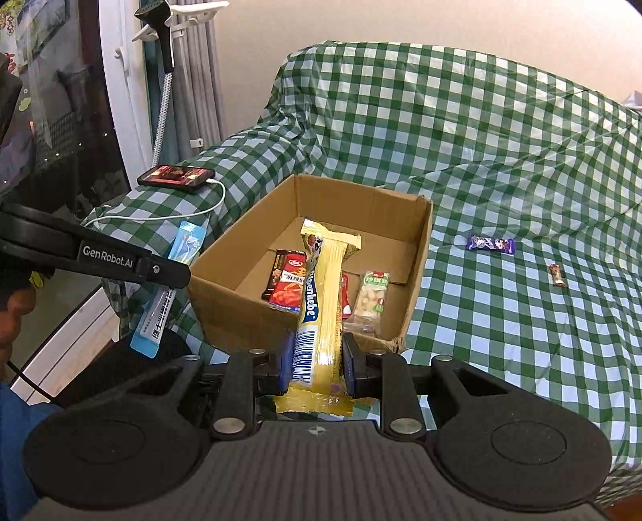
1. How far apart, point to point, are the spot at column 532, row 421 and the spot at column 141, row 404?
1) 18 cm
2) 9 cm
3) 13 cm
2
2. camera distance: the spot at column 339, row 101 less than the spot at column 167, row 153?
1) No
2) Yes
2
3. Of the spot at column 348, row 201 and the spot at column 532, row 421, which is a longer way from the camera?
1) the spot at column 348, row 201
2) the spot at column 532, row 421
1
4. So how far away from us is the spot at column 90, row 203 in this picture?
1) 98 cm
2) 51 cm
1
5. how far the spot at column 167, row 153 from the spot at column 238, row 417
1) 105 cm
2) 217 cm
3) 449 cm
1
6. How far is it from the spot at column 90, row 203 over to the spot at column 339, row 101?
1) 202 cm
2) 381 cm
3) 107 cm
3
